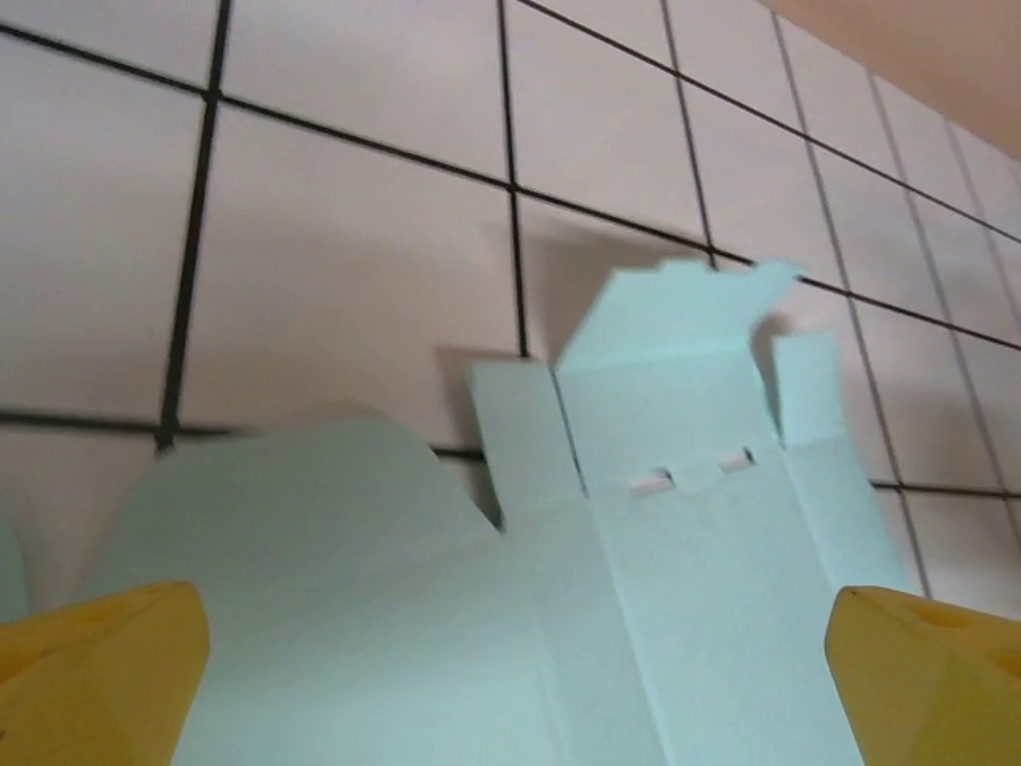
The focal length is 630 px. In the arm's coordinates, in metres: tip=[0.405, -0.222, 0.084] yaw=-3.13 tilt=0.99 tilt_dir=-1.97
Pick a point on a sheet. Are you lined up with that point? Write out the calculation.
Sheet: at (686, 575)
Spot straight below the gripper: (353, 633)
Offset right in the picture ≈ 0.111 m
Offset up in the picture ≈ 0.021 m
Picture right, in the arm's axes = (cos(yaw), sin(yaw)) = (cos(-3.13), sin(-3.13)) = (-1.000, -0.012)
Picture up, in the arm's axes = (-sin(yaw), cos(yaw)) = (0.012, -1.000)
Move = offset right × picture right + offset up × picture up = 0.111 × (-1.000, -0.012) + 0.021 × (0.012, -1.000) = (-0.111, -0.022) m
New position = tip + move = (0.405, -0.222) + (-0.111, -0.022) = (0.294, -0.244) m
Length of the move = √((-0.111)² + (-0.022)²) = 0.113 m
Lined up (within 0.02 m)? 0.113 ≥ 0.02, so no
